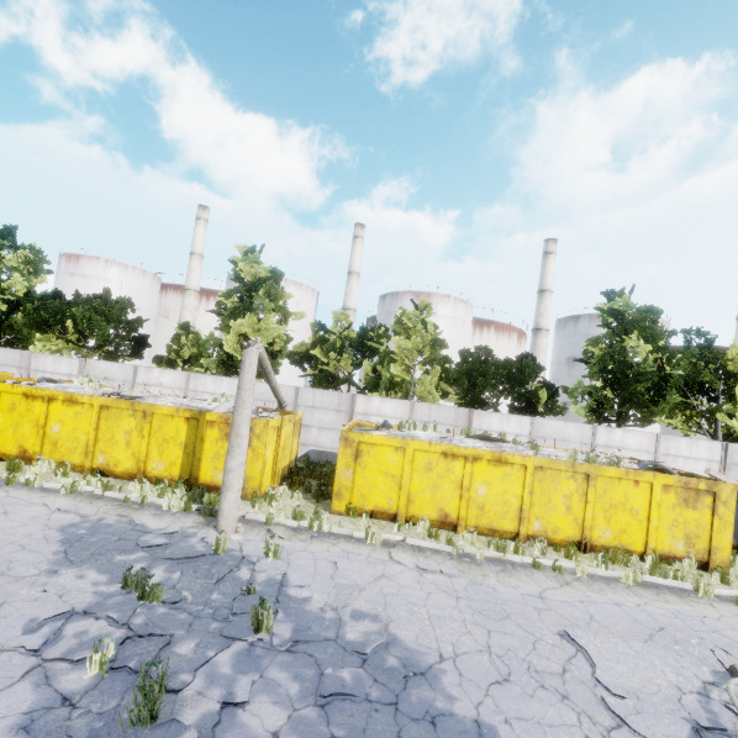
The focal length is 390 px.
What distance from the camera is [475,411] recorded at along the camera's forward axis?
1940 cm

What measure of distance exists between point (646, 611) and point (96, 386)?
58.1 ft

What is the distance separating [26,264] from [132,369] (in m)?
12.3

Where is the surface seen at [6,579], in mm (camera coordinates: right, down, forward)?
(-6143, 3574, 6480)

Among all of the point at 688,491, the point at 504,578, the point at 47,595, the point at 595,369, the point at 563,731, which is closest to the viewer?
the point at 563,731

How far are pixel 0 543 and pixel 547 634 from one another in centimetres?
1065

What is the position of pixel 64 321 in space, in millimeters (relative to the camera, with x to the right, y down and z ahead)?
(-18281, -2826, 23309)

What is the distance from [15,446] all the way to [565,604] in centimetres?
1685

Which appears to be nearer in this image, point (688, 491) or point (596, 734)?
point (596, 734)

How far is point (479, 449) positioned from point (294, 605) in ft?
23.8

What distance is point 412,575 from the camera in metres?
8.76

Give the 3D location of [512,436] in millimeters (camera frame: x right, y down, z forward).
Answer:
(6943, 3281, 19241)

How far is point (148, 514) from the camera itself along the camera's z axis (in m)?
9.96

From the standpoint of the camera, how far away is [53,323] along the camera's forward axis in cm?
2217

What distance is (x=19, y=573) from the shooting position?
22.0ft

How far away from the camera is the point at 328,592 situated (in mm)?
7520

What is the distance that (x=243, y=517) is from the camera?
35.7 ft

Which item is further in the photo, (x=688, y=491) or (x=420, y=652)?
(x=688, y=491)

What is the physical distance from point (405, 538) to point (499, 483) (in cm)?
345

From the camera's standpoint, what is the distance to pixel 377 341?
2466 cm

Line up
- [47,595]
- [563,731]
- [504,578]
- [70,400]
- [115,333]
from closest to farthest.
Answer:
1. [563,731]
2. [47,595]
3. [504,578]
4. [70,400]
5. [115,333]

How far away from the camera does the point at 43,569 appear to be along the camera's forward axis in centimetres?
693

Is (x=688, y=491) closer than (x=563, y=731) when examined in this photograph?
No
